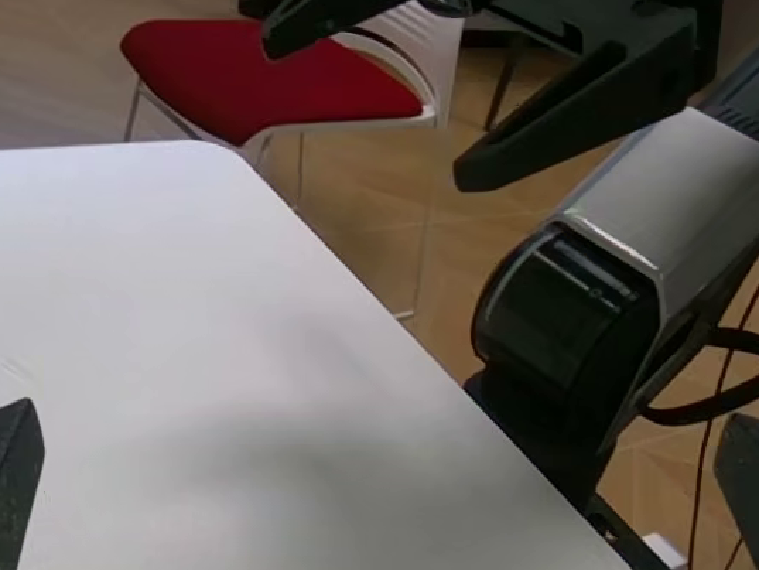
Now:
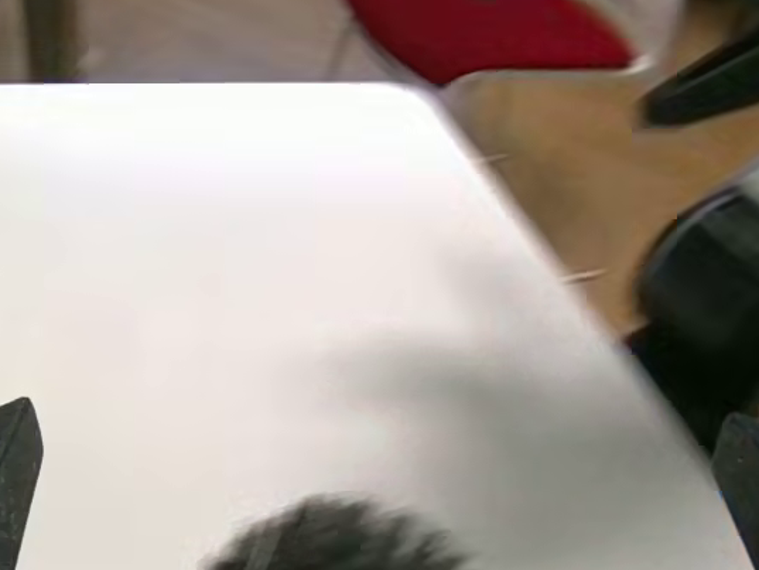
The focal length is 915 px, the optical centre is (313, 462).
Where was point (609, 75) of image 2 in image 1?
[401, 123]
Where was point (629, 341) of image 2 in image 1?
[468, 388]
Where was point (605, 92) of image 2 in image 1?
[399, 139]
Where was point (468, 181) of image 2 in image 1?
[288, 236]
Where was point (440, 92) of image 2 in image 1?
[240, 150]
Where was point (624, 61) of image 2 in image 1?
[414, 109]
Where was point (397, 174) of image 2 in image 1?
[214, 234]
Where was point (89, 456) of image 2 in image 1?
out of view
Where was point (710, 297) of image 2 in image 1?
[549, 334]
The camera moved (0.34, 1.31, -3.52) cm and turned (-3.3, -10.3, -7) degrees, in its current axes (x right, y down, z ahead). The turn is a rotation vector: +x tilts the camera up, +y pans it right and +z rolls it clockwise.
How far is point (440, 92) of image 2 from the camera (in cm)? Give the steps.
Same point in image 1: (240, 150)
Lens distortion: small
With the camera's turn undone = (240, 150) rotated by (3.3, 10.3, 7) degrees = (448, 91)
Parallax in x = 448 - 440 = 8 px, too small to triangulate
Estimated depth ≈ 130.0 cm
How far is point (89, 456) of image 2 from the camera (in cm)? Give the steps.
Same point in image 1: out of view, so can't triangulate
Estimated depth ≈ 35.3 cm
